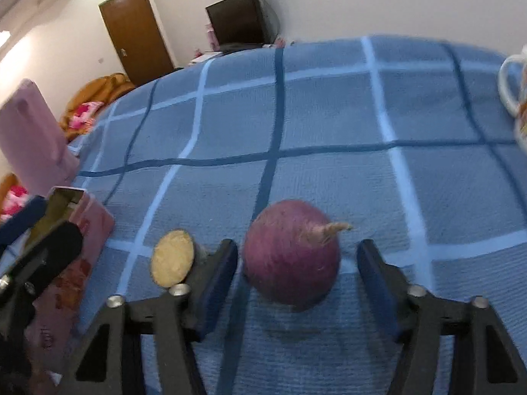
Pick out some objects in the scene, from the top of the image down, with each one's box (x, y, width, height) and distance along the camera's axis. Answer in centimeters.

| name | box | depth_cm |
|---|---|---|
| pink bottle | [206, 24, 14, 27] | 196.2 |
| purple onion | [242, 200, 110, 108] | 9.2 |
| round beige wooden disc | [151, 230, 43, 58] | 11.1 |

